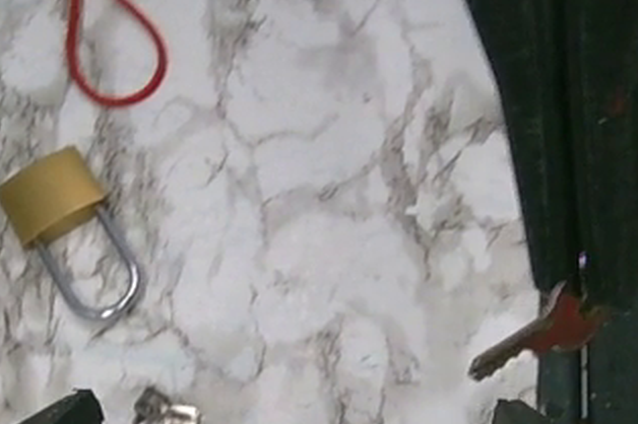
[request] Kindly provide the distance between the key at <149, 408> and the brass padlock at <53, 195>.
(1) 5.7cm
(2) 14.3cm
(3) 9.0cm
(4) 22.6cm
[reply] 2
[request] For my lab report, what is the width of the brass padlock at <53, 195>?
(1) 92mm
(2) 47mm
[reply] 2
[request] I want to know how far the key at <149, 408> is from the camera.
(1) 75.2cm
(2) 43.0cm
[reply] 2
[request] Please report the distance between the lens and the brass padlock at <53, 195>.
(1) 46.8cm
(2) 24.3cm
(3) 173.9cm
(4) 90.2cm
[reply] 1
